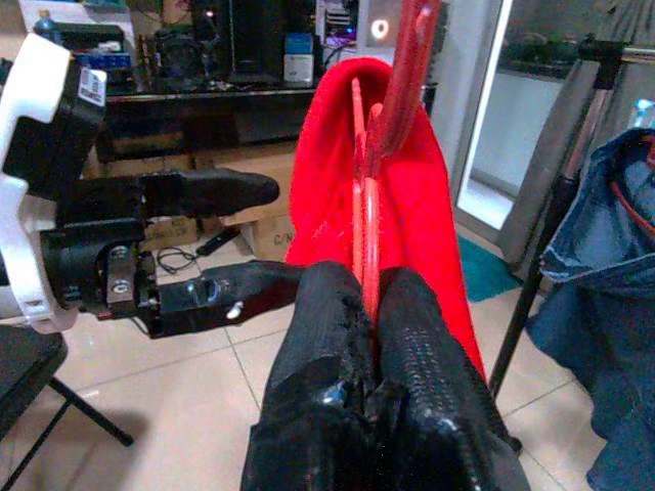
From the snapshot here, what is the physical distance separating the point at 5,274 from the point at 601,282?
55.5 centimetres

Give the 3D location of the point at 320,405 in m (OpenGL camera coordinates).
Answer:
(-0.001, -0.022, -0.056)

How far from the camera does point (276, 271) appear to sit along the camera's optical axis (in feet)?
0.558

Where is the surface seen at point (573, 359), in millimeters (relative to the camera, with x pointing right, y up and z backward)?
(406, -194, -672)

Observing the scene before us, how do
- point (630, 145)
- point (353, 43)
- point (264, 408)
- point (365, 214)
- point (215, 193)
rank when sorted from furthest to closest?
point (353, 43), point (630, 145), point (215, 193), point (365, 214), point (264, 408)

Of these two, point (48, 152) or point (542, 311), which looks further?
point (542, 311)

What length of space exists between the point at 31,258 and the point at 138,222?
0.131 ft

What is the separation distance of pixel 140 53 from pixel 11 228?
1.467m

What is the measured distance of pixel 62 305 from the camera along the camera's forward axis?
0.546ft

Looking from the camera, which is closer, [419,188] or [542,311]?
[419,188]

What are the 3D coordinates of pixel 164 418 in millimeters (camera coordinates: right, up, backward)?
(-383, -419, -971)

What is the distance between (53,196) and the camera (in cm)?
14.0

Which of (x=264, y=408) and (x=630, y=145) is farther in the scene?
(x=630, y=145)

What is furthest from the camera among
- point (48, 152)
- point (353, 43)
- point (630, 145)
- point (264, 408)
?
point (353, 43)

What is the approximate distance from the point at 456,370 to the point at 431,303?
0.059ft

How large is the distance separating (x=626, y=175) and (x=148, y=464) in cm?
104.0

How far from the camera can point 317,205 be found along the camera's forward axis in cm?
16.6

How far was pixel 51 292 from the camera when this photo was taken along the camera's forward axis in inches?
6.33

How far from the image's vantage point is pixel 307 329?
2.63 inches

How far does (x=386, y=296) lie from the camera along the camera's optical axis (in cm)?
8.3

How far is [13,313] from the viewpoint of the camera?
0.538 ft

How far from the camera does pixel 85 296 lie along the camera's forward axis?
16.5 centimetres

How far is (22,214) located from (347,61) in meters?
0.123
